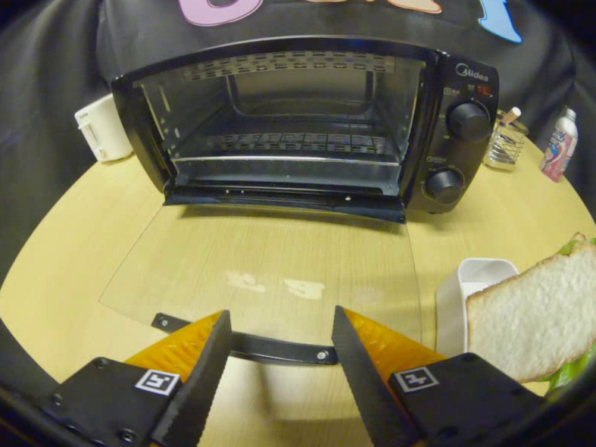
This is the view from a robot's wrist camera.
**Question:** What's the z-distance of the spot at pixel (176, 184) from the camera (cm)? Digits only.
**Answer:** 26.0

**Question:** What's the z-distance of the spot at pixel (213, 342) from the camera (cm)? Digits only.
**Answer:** 10.6

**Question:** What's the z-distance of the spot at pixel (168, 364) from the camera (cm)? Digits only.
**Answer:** 7.9

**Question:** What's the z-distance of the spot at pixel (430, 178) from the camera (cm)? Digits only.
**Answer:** 20.0

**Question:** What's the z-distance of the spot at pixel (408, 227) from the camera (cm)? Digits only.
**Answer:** 25.5

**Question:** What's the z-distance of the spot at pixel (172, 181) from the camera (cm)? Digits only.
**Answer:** 25.5

